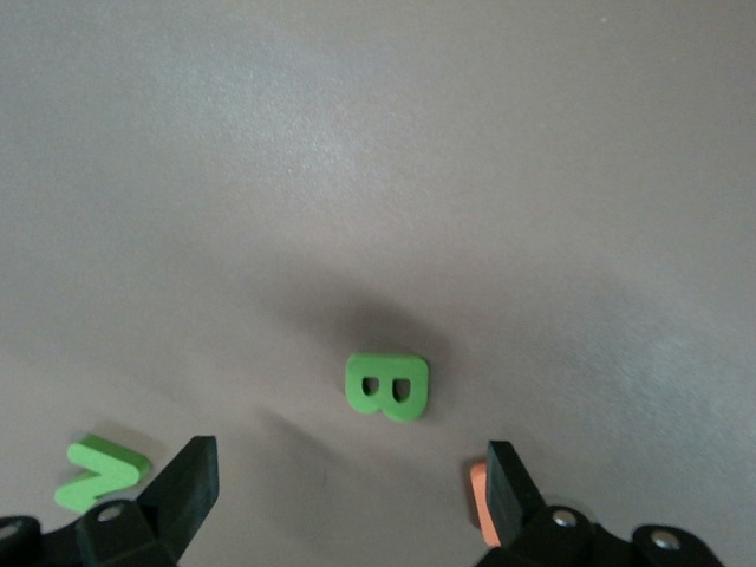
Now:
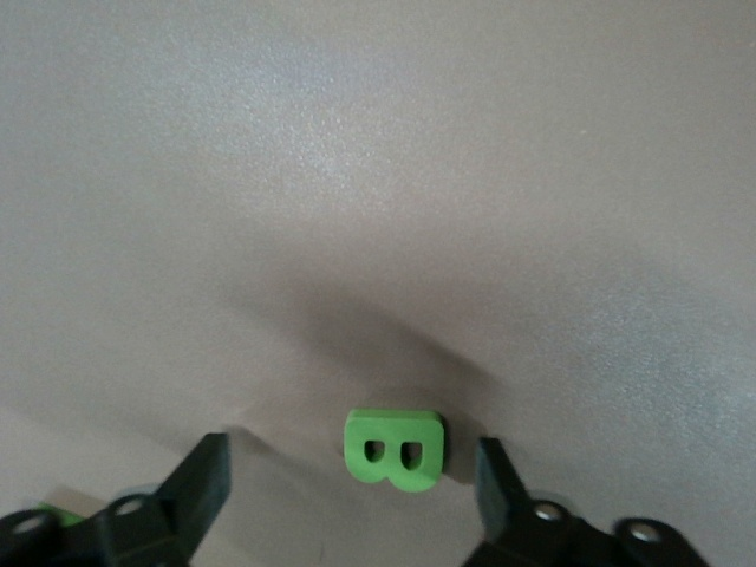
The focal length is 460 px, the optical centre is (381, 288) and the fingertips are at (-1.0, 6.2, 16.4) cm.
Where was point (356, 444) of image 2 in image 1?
[355, 380]
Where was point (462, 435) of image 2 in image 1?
[445, 376]
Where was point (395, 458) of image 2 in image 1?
[387, 392]
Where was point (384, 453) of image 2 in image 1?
[378, 387]
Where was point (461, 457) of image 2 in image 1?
[443, 394]
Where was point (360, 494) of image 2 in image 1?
[358, 423]
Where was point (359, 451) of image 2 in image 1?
[357, 386]
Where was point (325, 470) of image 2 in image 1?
[328, 404]
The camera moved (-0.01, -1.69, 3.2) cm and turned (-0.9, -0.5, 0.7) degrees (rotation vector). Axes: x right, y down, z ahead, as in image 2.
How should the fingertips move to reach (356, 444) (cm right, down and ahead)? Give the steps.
Same point in image 1: (355, 380)
Lens distortion: small
Without the rotation = (355, 380) rotated by (0.9, 0.5, -0.7) degrees = (360, 373)
Shift in y = 373 − 444 = -71 px
Pixels from centre = 373 − 288 = 85 px
Depth = (focal length × move down − pixels from centre × move ahead) ÷ shift = (460 × (-1.69) − 85 × 3.2) ÷ (-71) = (-777.4 − 272) ÷ (-71) = -1049.4 ÷ (-71) = 14.8 cm
Right of the camera = (x − centre x) × depth ÷ focal length = (356 − 381) × 14.8 ÷ 460 = -0.8 cm
Down from the camera = (y − centre y) × depth ÷ focal length = (444 − 288) × 14.8 ÷ 460 = 5.0 cm
Offset = (right, down, depth) − fingertips = (-0.8, 5.0, 14.8) − (-1.0, 6.2, 16.4) = (0.2, -1.2, -1.6) cm
Between the fingers? maybe
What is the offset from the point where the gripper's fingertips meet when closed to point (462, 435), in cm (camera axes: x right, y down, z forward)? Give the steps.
Same point in image 1: (445, 376)
Lens distortion: small
Without the rotation = (445, 376) rotated by (0.9, 0.5, -0.7) degrees = (450, 368)
Shift in y = 368 − 435 = -67 px
Pixels from centre = 368 − 288 = 80 px
Depth = (focal length × move down − pixels from centre × move ahead) ÷ shift = (460 × (-1.69) − 80 × 3.2) ÷ (-67) = (-777.4 − 256) ÷ (-67) = -1033.4 ÷ (-67) = 15.4 cm
Right of the camera = (x − centre x) × depth ÷ focal length = (462 − 381) × 15.4 ÷ 460 = 2.7 cm
Down from the camera = (y − centre y) × depth ÷ focal length = (435 − 288) × 15.4 ÷ 460 = 4.9 cm
Offset = (right, down, depth) − fingertips = (2.7, 4.9, 15.4) − (-1.0, 6.2, 16.4) = (3.7, -1.3, -1.0) cm
Between the fingers? maybe
